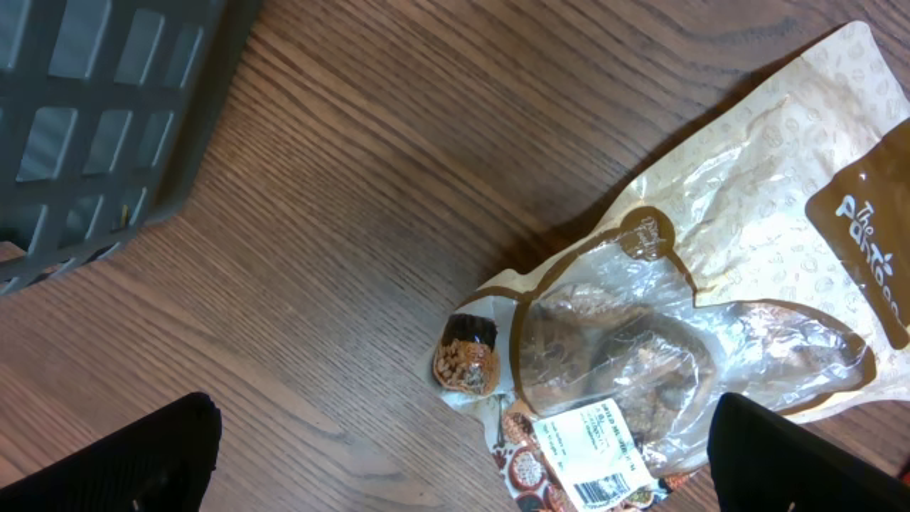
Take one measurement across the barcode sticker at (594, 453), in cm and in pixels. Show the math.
Physical span: about 3.9 cm
Edges: (554, 474), (630, 435)
Span in pixels = sqrt((630 - 554)^2 + (474 - 435)^2) = 85 px
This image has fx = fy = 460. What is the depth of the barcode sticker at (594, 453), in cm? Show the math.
Distance = focal length * physical span / span in pixels = 460 * 3.9 / 85 = 21.1 cm
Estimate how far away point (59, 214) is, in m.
0.166
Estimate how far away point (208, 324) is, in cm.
27.1
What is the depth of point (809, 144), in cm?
17.3
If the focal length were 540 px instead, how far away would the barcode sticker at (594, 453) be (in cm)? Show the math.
Distance = focal length * physical span / span in pixels = 540 * 3.9 / 85 = 24.8 cm
